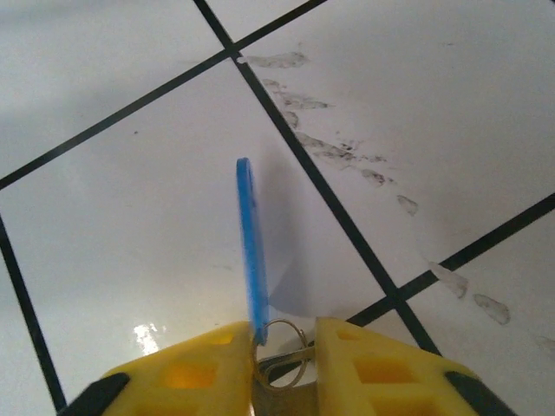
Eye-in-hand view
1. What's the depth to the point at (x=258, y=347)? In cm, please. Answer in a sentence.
The camera is 9.8 cm from the point at (x=258, y=347).
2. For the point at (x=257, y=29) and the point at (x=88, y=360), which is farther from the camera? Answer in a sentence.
I think the point at (x=257, y=29).
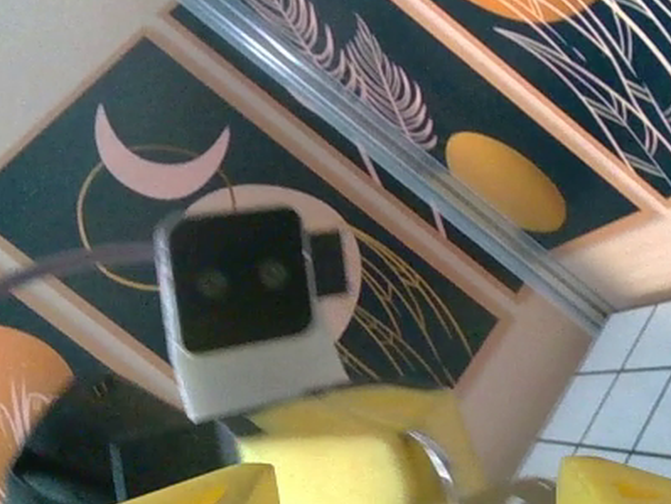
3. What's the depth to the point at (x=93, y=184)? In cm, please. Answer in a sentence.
The camera is 84.7 cm from the point at (x=93, y=184).
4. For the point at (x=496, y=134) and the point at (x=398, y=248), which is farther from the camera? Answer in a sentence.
I think the point at (x=398, y=248).
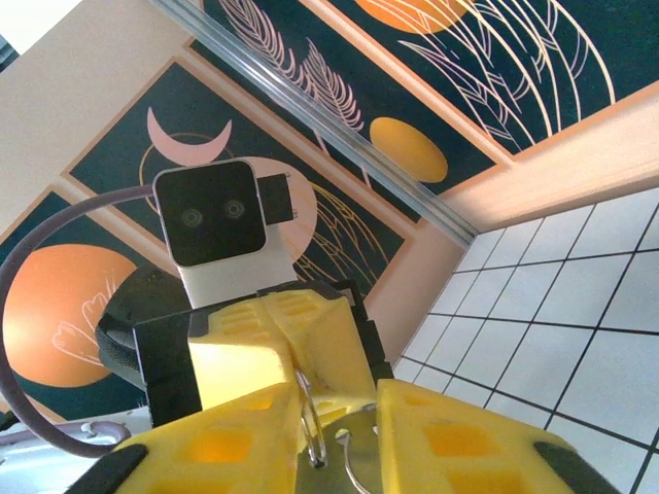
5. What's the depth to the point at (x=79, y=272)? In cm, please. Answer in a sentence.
The camera is 74.8 cm from the point at (x=79, y=272).
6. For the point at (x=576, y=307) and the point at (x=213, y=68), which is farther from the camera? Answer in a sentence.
I think the point at (x=213, y=68).
